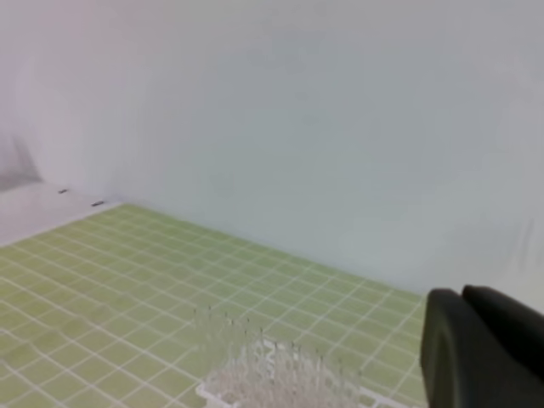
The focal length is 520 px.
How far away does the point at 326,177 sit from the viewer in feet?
2.79

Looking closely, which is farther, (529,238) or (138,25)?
(138,25)

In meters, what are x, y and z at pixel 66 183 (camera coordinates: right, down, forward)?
(-0.504, -0.091, 1.338)

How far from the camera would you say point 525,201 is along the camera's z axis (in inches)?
25.89

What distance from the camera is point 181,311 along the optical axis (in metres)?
0.75

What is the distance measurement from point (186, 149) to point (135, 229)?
0.19 meters

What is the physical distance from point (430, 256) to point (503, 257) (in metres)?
0.11

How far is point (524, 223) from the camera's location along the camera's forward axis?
0.67 metres

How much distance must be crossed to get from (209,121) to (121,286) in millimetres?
347

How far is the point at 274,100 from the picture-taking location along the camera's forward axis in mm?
866

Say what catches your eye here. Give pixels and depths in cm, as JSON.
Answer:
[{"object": "holder", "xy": [272, 377], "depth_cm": 53.0}]

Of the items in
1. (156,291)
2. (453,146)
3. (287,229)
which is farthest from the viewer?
(287,229)

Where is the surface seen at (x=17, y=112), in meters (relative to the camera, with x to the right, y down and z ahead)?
(-0.648, -0.280, 1.378)

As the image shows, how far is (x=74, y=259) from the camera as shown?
918mm

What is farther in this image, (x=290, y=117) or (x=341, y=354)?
(x=290, y=117)

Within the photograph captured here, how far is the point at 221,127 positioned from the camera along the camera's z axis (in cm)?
95.9

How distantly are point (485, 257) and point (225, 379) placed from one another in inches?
16.16

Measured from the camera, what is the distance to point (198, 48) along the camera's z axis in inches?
36.54
